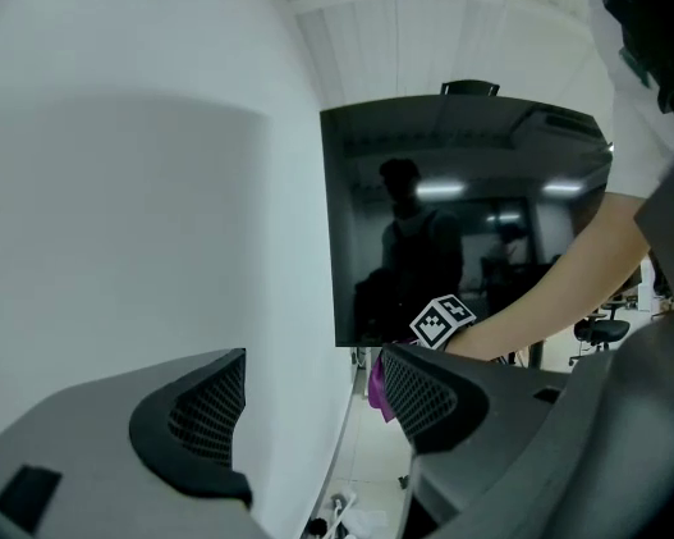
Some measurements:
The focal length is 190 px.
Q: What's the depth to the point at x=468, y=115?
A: 43.7 centimeters
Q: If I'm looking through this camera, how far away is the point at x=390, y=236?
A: 46.8 centimeters
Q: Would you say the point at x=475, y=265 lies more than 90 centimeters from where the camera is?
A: no
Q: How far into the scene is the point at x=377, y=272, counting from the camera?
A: 46.9 centimeters
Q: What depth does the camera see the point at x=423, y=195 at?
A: 45.8 centimeters
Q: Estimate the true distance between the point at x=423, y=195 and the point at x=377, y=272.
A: 23.2 centimeters
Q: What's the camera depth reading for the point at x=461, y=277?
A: 43.2 centimeters
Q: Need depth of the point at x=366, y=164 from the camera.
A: 48.6 centimeters
